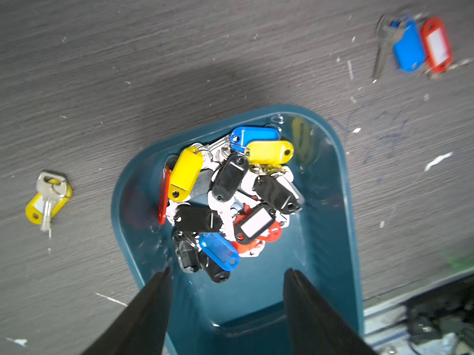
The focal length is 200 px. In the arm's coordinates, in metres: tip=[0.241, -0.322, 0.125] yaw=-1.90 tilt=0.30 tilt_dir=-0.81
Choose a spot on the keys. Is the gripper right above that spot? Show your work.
Keys: at (227, 195)
Spot straight below the gripper: (208, 209)
Error right in the image ~ 0.018 m
Error up in the image ~ 0.012 m
Image right, in the arm's axes = (cos(yaw), sin(yaw)) = (cos(-1.90), sin(-1.90)) = (-0.323, -0.946)
Image up, in the arm's axes = (-sin(yaw), cos(yaw)) = (0.946, -0.323)
Move = error right * image right + error up * image up = 0.018 * (-0.323, -0.946) + 0.012 * (0.946, -0.323) = (0.006, -0.021) m
New position = tip + move = (0.241, -0.322) + (0.006, -0.021) = (0.247, -0.343) m
Length of the move = sqrt(0.006**2 + (-0.021)**2) = 0.022 m
Lined up (within 0.02 m)? 0.022 >= 0.02, so no
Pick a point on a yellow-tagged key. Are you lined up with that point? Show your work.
Yellow-tagged key: at (48, 200)
Spot straight below the gripper: (208, 209)
Error right in the image ~ -0.144 m
Error up in the image ~ 0.011 m
Image right, in the arm's axes = (cos(yaw), sin(yaw)) = (cos(-1.90), sin(-1.90)) = (-0.323, -0.946)
Image up, in the arm's axes = (-sin(yaw), cos(yaw)) = (0.946, -0.323)
Move = error right * image right + error up * image up = -0.144 * (-0.323, -0.946) + 0.011 * (0.946, -0.323) = (0.057, 0.133) m
New position = tip + move = (0.241, -0.322) + (0.057, 0.133) = (0.298, -0.189) m
Length of the move = sqrt(0.057**2 + 0.133**2) = 0.145 m
Lined up (within 0.02 m)? 0.145 >= 0.02, so no
